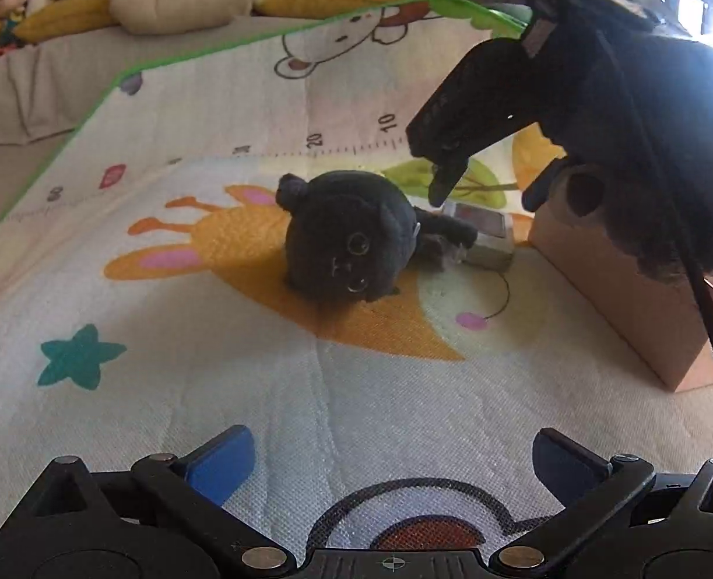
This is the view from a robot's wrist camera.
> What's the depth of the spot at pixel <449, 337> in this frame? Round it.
23 cm
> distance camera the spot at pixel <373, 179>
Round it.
23 cm
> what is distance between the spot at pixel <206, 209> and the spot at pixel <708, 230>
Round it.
32 cm
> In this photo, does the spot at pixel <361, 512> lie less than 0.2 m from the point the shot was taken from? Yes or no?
yes
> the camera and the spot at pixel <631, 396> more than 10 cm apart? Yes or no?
yes
